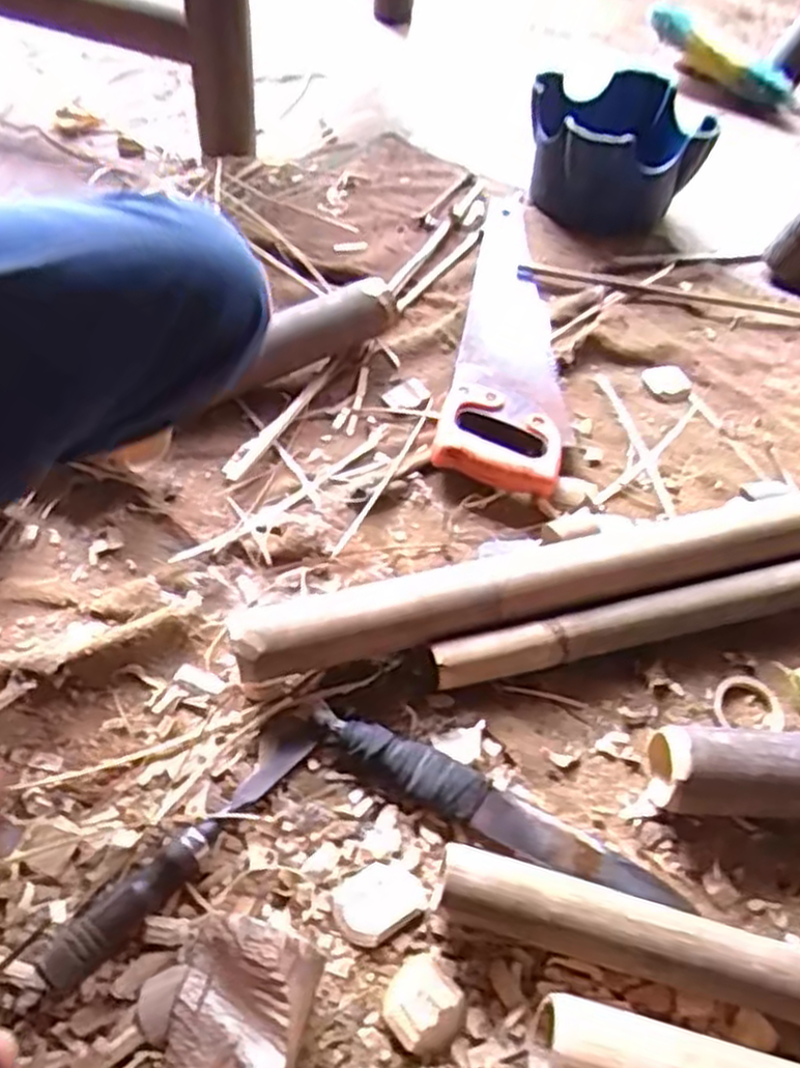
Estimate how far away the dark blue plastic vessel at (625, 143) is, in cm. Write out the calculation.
Edges: (532, 138), (718, 138)
Actual size across the view ≈ 22.2 cm
Apparent size = 718 − 532 = 186 px
Focal length ≈ 810 px
Depth = focal length × actual size / apparent size = 810 × 22.2 / 186 = 96.7 cm
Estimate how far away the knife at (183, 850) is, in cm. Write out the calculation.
Edges: (45, 984), (315, 723)
Actual size across the view ≈ 23.9 cm
Apparent size = √((315 − 45)² + (984 − 723)²) = 376 px
Depth = focal length × actual size / apparent size = 810 × 23.9 / 376 = 51.5 cm
